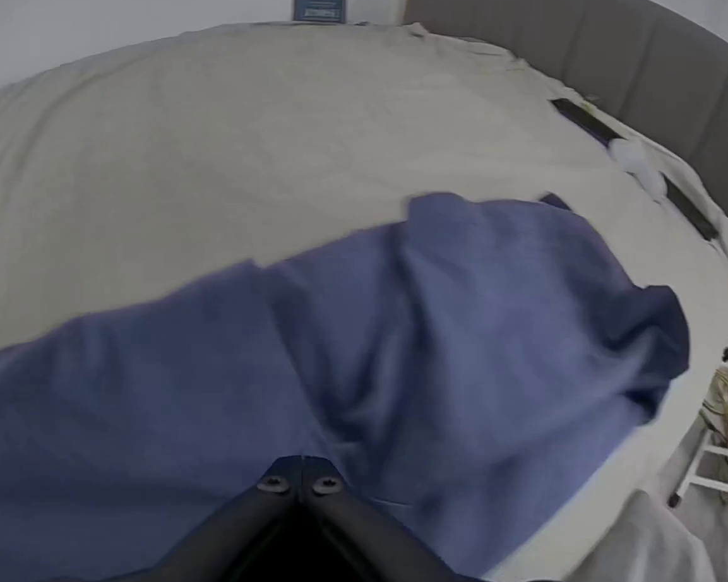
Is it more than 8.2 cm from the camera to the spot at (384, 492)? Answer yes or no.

yes

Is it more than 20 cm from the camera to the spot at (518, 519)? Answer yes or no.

no

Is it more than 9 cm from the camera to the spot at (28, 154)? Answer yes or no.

yes

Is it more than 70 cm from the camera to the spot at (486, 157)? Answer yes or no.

no

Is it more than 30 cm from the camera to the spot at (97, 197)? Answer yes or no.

no

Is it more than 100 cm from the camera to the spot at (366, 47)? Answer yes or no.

no

